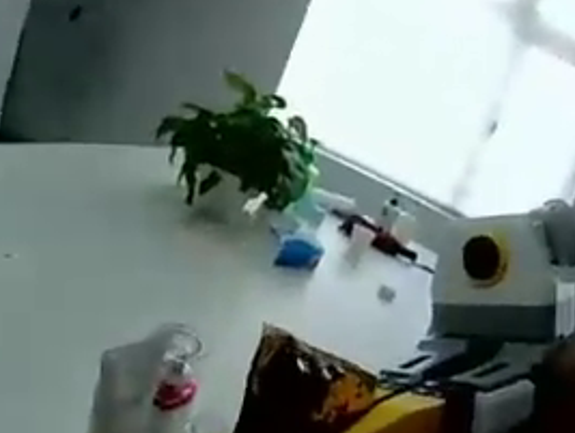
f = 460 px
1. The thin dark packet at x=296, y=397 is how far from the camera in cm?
approx. 13.4 centimeters
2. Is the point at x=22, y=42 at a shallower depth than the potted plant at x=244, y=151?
nope
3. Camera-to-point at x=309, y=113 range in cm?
approx. 270.9 centimeters
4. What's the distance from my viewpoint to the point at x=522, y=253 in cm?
approx. 22.0 centimeters
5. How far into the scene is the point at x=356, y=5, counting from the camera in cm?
approx. 252.6 centimeters
